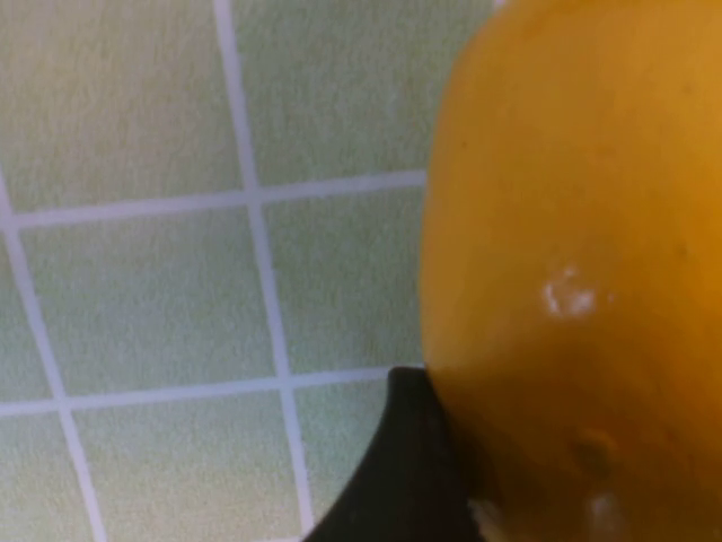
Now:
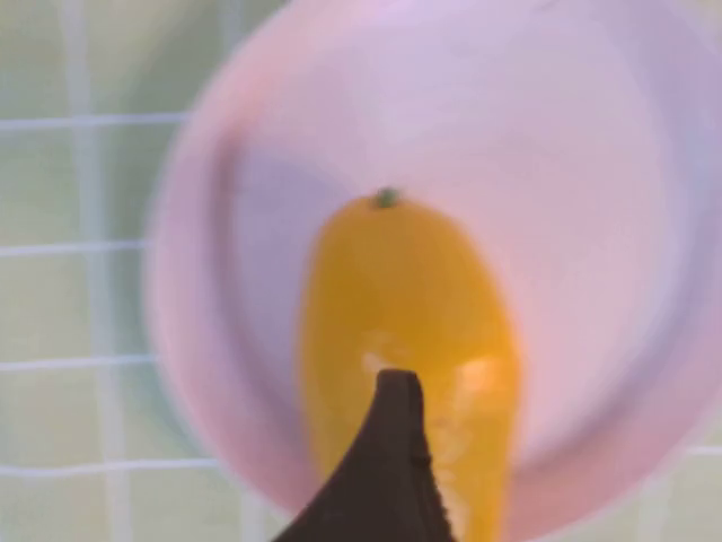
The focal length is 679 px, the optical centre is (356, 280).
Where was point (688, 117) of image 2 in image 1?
out of view
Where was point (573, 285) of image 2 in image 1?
out of view
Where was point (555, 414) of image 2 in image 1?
out of view
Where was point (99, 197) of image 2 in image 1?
out of view
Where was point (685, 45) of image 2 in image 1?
out of view
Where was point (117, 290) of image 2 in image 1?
out of view
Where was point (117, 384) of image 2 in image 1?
out of view
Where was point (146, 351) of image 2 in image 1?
out of view
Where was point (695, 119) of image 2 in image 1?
out of view
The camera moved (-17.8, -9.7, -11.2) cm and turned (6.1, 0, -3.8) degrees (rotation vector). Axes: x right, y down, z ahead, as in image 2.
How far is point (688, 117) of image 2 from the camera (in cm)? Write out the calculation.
Same point in image 1: out of view, so can't triangulate
Depth by eye ~ 22.0 cm
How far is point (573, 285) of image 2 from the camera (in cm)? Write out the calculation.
Same point in image 1: out of view, so can't triangulate
Depth by eye ~ 24.1 cm
